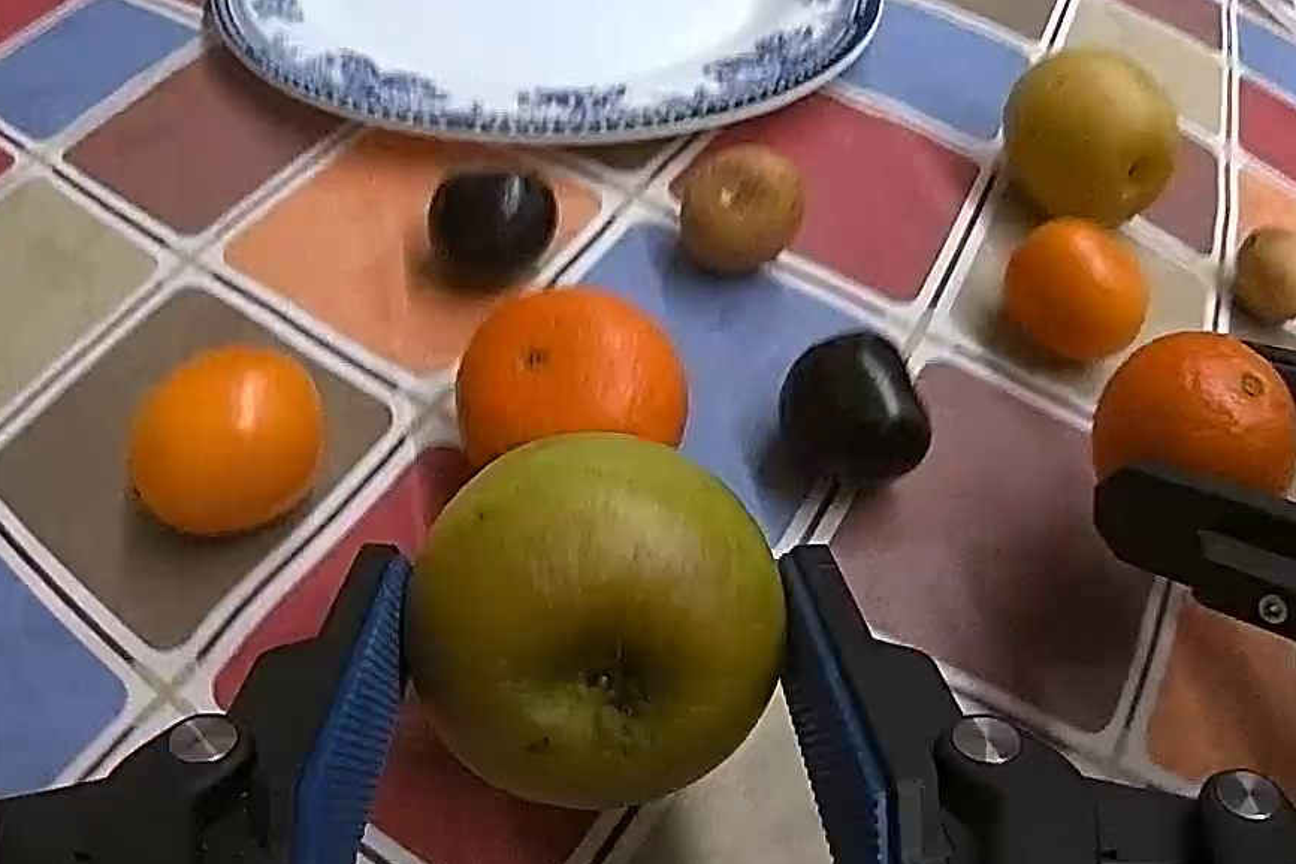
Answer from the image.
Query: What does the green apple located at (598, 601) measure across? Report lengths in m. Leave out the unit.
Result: 0.044
